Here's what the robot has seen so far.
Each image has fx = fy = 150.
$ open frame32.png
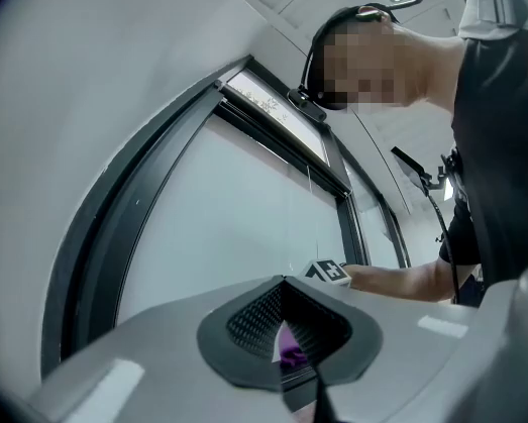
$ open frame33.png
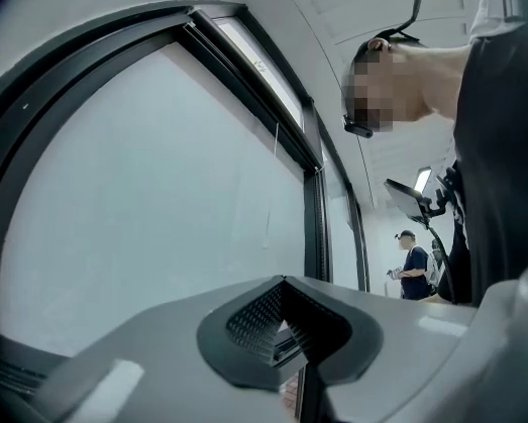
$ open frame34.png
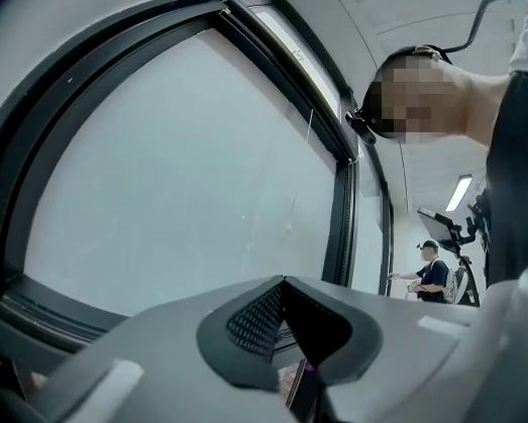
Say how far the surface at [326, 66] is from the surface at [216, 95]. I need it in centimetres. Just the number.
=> 116.6
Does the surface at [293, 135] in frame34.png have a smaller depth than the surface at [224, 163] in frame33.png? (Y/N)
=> N
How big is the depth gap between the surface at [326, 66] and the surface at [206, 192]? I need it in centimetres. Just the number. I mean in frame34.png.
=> 53.4
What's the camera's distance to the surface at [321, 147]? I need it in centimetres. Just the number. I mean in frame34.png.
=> 63.0
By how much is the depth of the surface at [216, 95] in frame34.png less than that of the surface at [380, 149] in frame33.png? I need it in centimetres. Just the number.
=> 116.6
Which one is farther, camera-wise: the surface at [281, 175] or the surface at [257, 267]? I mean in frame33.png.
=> surface at [281, 175]
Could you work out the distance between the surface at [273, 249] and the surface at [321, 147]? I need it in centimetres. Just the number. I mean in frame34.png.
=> 51.0
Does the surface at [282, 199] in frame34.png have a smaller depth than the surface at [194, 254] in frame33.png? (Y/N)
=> N
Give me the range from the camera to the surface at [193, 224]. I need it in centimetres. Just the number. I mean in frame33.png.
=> 29.8
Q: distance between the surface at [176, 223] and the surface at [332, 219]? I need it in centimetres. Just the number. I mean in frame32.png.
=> 70.2
